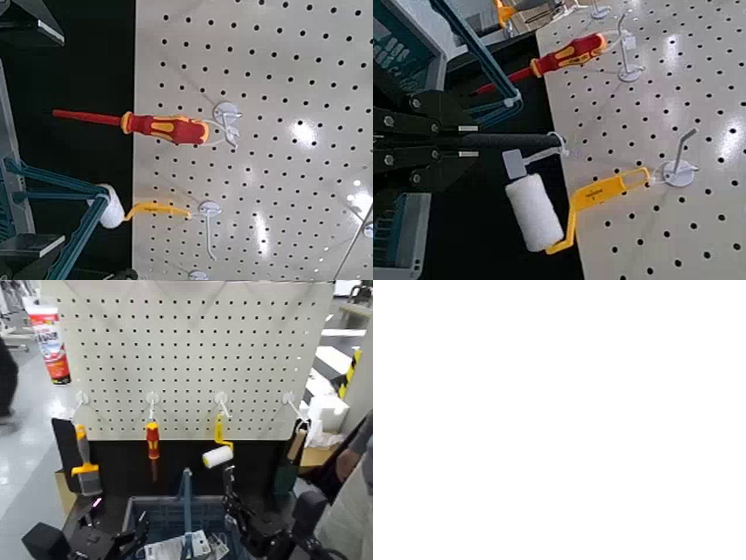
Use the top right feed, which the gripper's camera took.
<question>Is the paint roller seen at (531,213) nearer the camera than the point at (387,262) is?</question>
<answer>No</answer>
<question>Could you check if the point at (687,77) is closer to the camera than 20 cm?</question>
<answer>No</answer>
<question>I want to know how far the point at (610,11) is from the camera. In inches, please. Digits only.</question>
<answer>18.4</answer>
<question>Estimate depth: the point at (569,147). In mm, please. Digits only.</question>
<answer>355</answer>
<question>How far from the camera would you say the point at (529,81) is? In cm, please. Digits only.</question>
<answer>47.6</answer>
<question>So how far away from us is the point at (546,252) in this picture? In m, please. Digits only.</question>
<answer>0.308</answer>
